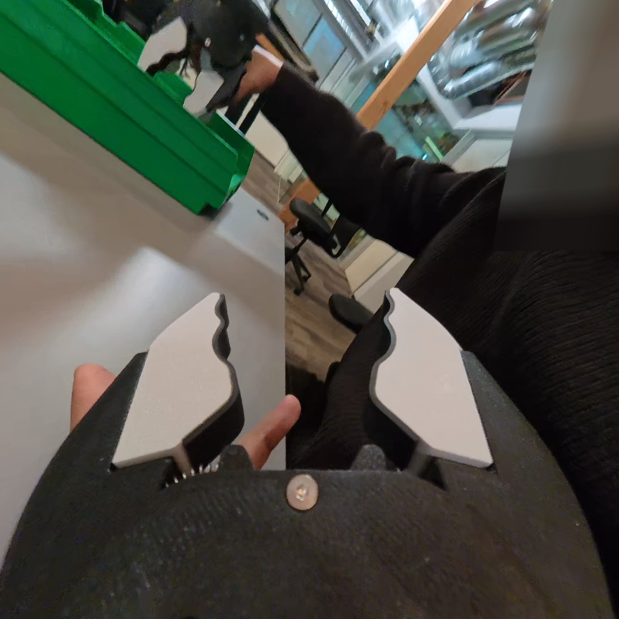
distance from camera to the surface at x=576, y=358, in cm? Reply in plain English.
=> From the lens, the surface at x=576, y=358 is about 19.3 cm away.
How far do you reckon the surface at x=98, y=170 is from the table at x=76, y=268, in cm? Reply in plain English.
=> The straight-line distance between the surface at x=98, y=170 and the table at x=76, y=268 is 16.9 cm.
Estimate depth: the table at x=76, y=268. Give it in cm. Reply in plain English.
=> Seen from the camera, the table at x=76, y=268 lies at a depth of 18.8 cm.
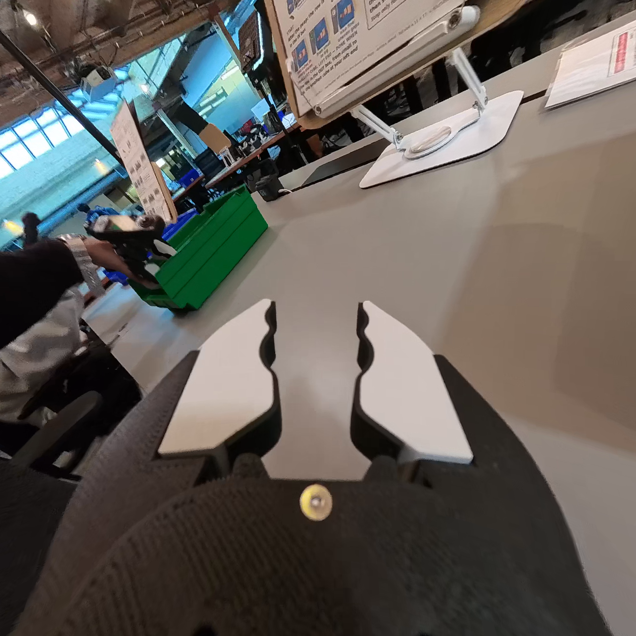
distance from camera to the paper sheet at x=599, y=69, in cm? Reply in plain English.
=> From the lens, the paper sheet at x=599, y=69 is about 32.6 cm away.
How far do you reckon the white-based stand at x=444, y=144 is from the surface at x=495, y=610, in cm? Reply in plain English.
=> The straight-line distance between the white-based stand at x=444, y=144 and the surface at x=495, y=610 is 50.9 cm.
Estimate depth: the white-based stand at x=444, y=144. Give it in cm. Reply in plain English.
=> Seen from the camera, the white-based stand at x=444, y=144 lies at a depth of 40.8 cm.
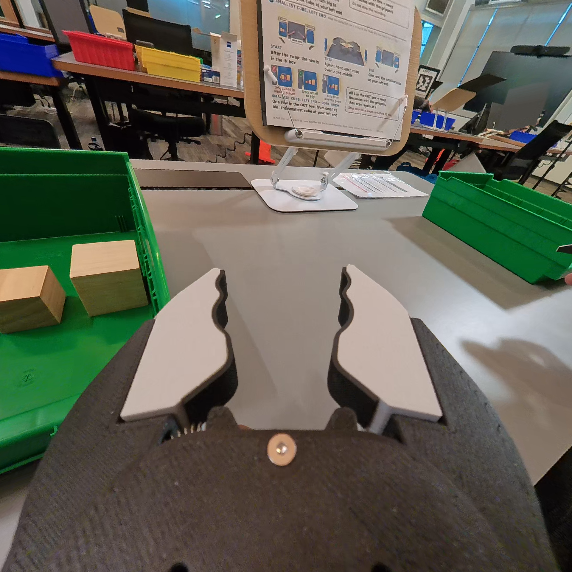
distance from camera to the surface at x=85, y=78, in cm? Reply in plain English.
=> From the lens, the surface at x=85, y=78 is about 125.8 cm away.
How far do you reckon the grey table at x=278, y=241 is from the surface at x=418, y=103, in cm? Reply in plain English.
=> The straight-line distance between the grey table at x=278, y=241 and the surface at x=418, y=103 is 299.7 cm.
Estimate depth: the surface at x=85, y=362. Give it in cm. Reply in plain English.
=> Seen from the camera, the surface at x=85, y=362 lies at a depth of 20.0 cm.
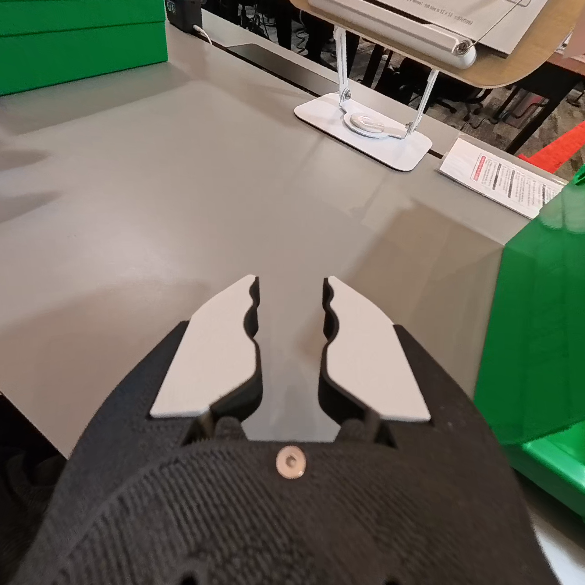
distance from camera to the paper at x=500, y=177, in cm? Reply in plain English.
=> From the lens, the paper at x=500, y=177 is about 43.6 cm away.
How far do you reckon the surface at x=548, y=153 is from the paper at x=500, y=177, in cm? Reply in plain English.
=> The straight-line distance between the surface at x=548, y=153 and the paper at x=500, y=177 is 260.4 cm.
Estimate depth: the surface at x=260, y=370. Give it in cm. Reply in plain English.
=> Seen from the camera, the surface at x=260, y=370 lies at a depth of 7.6 cm.
